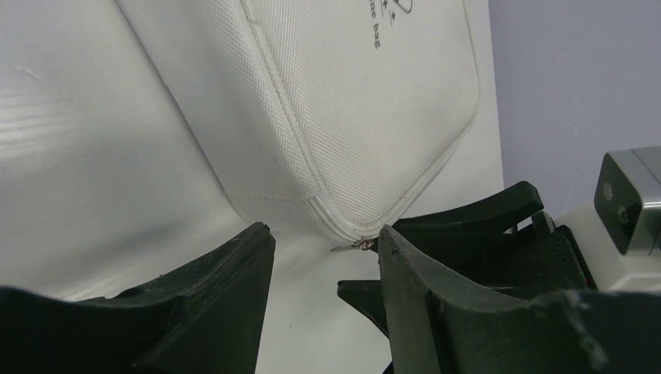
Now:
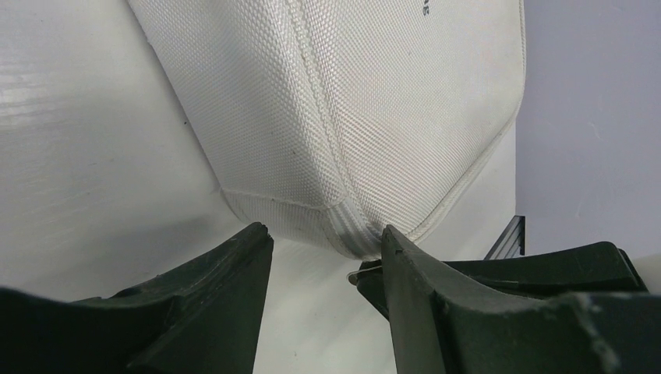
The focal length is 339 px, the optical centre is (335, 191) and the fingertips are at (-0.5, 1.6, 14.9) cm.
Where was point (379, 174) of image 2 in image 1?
[346, 173]
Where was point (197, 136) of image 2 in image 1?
[205, 154]
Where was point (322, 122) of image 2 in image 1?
[295, 136]
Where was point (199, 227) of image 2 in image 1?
[209, 223]
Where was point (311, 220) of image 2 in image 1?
[293, 211]
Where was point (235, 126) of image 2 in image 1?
[233, 139]
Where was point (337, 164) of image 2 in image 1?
[310, 168]
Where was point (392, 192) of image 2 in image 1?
[358, 187]
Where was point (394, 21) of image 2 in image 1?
[350, 56]
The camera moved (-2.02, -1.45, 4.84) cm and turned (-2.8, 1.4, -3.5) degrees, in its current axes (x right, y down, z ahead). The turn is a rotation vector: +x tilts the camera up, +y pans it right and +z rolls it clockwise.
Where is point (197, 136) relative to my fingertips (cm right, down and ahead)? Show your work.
Same point in image 1: (205, 154)
Lens distortion: small
With the camera's turn undone = (205, 154) rotated by (2.8, -1.4, 3.5) degrees = (198, 128)
Shift in y = 128 − 136 = -8 px, too small to triangulate
Estimated depth ≈ 16.7 cm
Right of the camera = (x − centre x) × depth / focal length = (197 − 335) × 16.7 / 339 = -6.8 cm
Down from the camera = (y − centre y) × depth / focal length = (136 − 191) × 16.7 / 339 = -2.7 cm
From the fingertips = (right, down, depth) − fingertips = (-6.8, -2.7, 16.7) − (-0.5, 1.6, 14.9) = (-6.3, -4.3, 1.8) cm
Is that point where the fingertips would close? no
